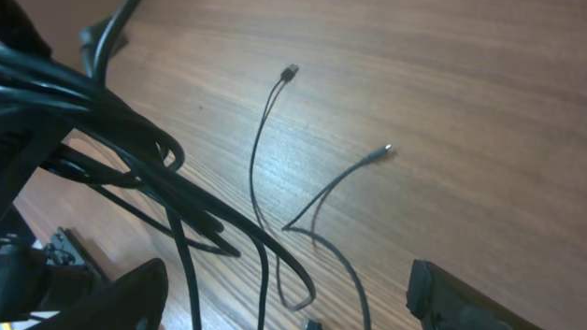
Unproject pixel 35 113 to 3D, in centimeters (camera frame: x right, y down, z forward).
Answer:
(-8.0, -1.6, 9.3)

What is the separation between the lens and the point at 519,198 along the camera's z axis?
0.319 metres

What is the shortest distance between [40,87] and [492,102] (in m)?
0.427

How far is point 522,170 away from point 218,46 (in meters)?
0.550

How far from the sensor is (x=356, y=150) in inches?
16.08

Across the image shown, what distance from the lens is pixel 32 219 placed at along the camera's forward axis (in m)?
0.614

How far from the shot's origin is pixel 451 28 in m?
0.430

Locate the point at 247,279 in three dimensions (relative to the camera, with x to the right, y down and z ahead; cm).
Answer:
(-6.0, 14.9, 39.3)

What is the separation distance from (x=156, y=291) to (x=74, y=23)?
36.74 inches

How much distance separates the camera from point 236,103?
1.726 ft

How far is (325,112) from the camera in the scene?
17.80 inches

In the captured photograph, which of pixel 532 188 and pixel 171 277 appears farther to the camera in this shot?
pixel 171 277

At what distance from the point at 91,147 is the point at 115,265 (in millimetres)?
287

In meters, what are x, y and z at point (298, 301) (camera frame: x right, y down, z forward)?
(0.006, 0.162, 0.360)

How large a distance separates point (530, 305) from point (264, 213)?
304 mm

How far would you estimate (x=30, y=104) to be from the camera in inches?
3.55

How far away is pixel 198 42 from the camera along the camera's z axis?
641mm

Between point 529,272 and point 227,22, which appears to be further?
point 227,22

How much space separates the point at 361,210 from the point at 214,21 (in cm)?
52.5

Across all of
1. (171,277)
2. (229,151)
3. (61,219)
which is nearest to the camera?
(171,277)

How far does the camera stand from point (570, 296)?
0.902 ft

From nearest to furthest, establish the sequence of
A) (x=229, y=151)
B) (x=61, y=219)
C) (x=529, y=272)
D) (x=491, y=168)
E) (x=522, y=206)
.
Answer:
(x=529, y=272) → (x=522, y=206) → (x=491, y=168) → (x=229, y=151) → (x=61, y=219)
